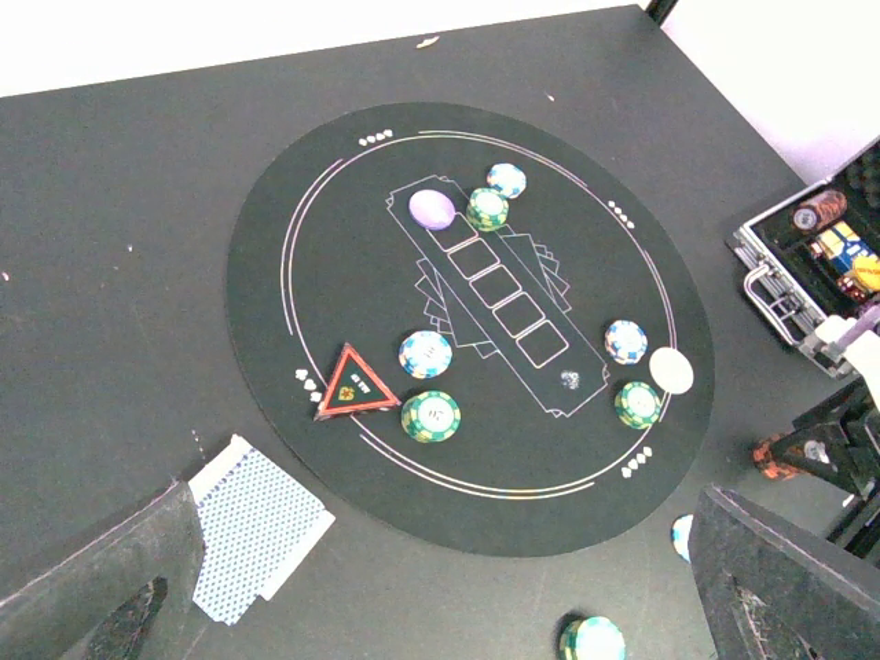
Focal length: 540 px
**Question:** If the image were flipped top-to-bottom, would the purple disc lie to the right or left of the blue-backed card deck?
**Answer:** right

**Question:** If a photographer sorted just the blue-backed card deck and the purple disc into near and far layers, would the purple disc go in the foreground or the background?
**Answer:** the background

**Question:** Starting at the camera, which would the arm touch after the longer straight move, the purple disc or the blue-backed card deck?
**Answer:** the purple disc

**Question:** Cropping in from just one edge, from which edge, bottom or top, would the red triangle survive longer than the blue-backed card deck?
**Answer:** bottom

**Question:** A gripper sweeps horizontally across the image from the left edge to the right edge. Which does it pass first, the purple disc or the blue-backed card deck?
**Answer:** the blue-backed card deck

